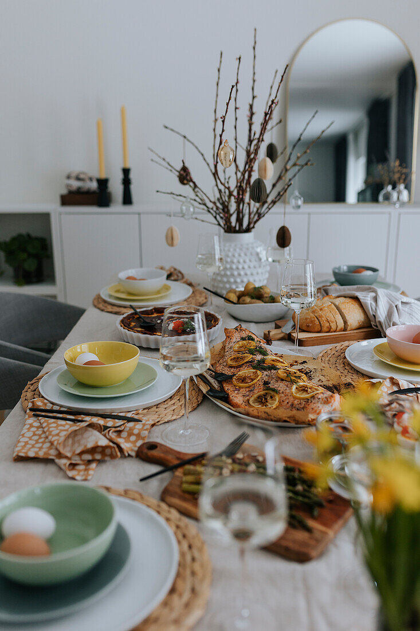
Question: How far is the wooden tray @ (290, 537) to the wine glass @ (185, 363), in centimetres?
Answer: 37.3 cm

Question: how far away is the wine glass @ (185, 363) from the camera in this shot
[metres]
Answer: 1.356 m

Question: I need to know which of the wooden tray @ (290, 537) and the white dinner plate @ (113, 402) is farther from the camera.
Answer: the white dinner plate

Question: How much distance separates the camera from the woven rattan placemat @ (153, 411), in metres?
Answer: 1.472 m

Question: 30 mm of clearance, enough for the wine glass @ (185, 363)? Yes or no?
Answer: no

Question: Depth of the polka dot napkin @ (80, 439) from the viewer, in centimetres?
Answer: 133.5 cm

